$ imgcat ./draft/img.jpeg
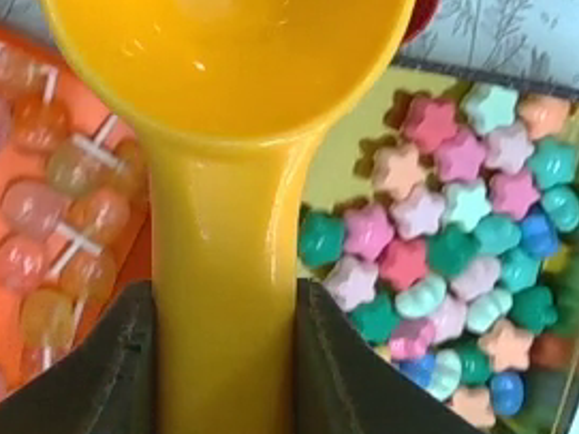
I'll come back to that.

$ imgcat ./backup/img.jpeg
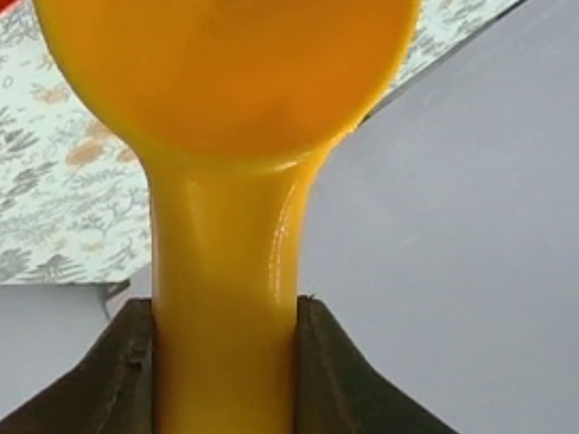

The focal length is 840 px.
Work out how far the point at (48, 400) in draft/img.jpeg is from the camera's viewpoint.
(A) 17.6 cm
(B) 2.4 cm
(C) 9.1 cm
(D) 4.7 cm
(C) 9.1 cm
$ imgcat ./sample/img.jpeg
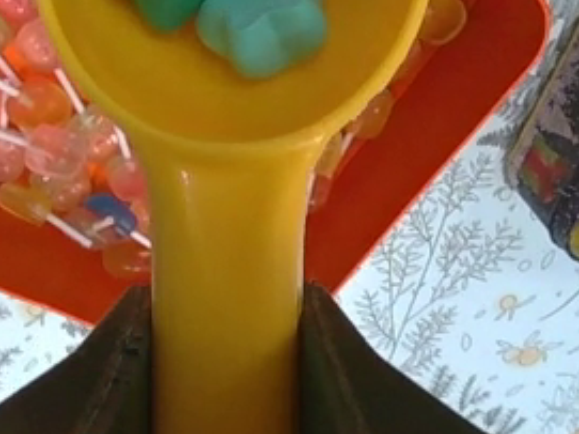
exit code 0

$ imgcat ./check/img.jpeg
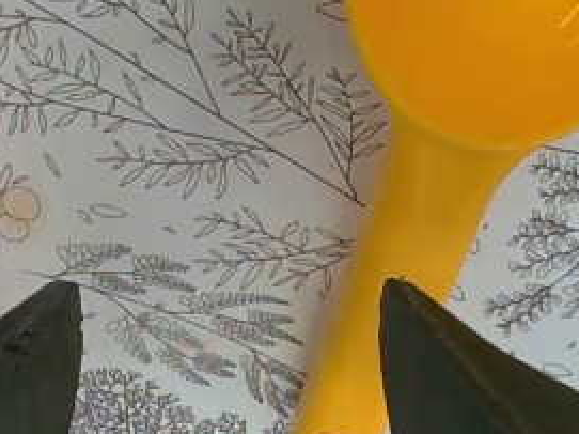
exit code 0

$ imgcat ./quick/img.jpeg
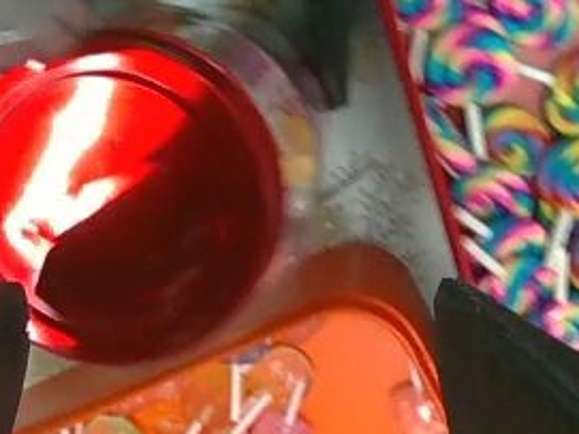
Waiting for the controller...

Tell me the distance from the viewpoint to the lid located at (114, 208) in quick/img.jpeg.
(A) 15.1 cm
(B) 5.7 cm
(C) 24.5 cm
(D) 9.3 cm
(A) 15.1 cm
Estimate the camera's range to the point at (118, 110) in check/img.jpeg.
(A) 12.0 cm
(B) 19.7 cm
(B) 19.7 cm
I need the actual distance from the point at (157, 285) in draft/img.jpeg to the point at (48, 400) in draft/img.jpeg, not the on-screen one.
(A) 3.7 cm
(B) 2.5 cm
(A) 3.7 cm
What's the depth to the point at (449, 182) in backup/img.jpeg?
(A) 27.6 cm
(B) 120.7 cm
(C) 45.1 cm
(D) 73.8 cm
(D) 73.8 cm
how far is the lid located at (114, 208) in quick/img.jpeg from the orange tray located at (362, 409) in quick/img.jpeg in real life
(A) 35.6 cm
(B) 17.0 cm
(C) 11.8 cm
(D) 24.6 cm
(B) 17.0 cm
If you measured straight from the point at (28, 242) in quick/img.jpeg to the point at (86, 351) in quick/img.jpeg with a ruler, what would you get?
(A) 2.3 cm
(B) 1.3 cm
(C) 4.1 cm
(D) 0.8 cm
(A) 2.3 cm
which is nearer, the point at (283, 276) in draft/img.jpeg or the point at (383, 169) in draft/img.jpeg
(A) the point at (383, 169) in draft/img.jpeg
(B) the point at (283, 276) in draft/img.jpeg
(B) the point at (283, 276) in draft/img.jpeg
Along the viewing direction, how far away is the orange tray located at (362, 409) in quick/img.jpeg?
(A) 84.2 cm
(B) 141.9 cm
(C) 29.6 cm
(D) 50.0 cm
(C) 29.6 cm
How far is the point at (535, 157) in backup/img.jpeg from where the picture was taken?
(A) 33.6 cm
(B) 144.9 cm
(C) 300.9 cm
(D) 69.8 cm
(D) 69.8 cm
